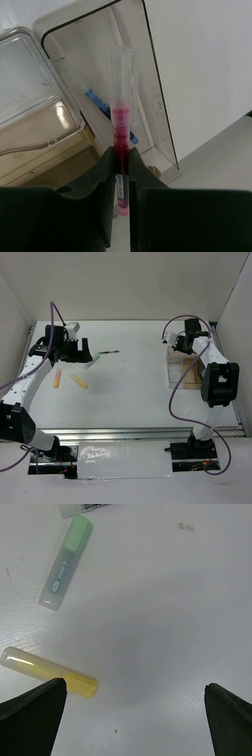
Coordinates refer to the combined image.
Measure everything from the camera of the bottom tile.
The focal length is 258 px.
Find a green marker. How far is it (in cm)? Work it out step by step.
Pixel: (66, 561)
Endpoints: (47, 607), (84, 518)
Span in pixels = √((84 − 47)² + (607 − 518)²) = 96 px
True span ≈ 11.9 cm
Distance from the camera = focal length × true span / span in pixels = 258 × 11.9 / 96 = 32.0 cm
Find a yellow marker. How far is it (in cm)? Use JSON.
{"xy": [47, 670], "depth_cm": 31.2}
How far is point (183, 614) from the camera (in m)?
0.367
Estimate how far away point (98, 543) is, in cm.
32.4
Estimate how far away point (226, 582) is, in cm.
38.3
